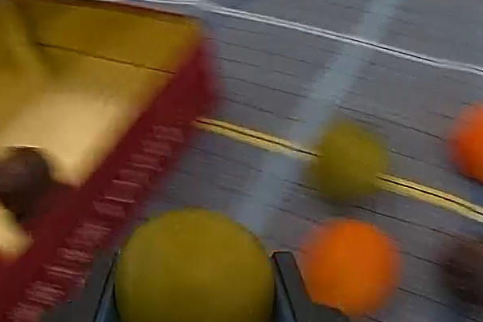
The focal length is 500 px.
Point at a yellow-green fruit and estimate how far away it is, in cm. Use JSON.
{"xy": [194, 276], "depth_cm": 9.6}
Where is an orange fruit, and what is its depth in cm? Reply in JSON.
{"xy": [349, 262], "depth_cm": 17.1}
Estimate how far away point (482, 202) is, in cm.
20.7
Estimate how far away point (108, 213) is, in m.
0.217
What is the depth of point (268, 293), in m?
0.102
